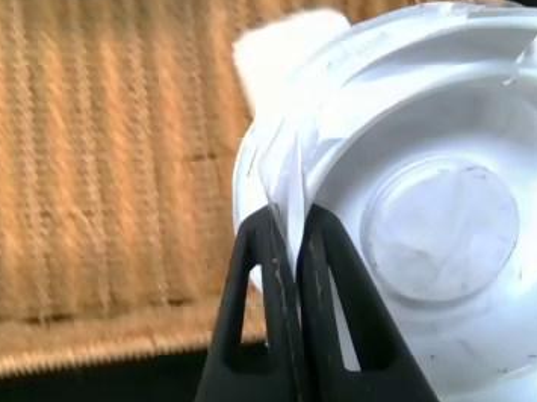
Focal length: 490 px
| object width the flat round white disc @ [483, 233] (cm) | 4.4 |
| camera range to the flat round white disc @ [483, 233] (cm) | 13.6 |
